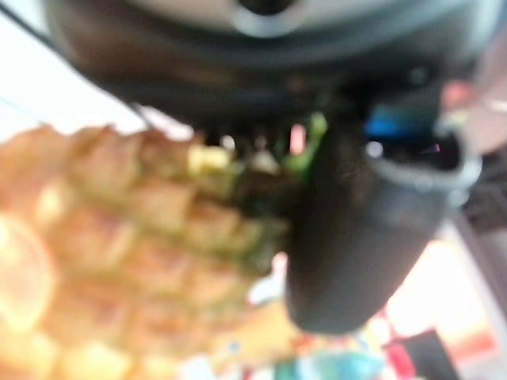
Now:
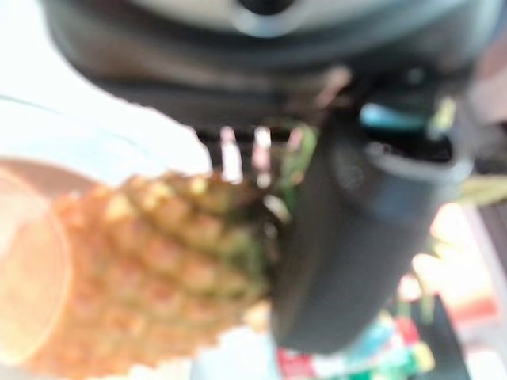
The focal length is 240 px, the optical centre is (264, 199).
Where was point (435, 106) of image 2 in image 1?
on the gripper
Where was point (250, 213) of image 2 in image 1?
moved
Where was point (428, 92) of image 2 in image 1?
on the gripper
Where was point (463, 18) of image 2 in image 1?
on the gripper
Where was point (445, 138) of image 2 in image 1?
on the gripper
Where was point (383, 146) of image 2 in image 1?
on the gripper
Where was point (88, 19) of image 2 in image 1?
on the gripper
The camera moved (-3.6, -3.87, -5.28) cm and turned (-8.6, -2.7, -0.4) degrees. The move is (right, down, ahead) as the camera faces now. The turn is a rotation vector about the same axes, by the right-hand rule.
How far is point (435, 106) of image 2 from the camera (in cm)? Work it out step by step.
Same point in image 1: it moves with the camera, so can't triangulate
Estimated depth ≈ 4.8 cm
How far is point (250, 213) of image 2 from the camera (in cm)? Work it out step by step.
Same point in image 1: it moved, so can't triangulate
Estimated depth ≈ 8.6 cm
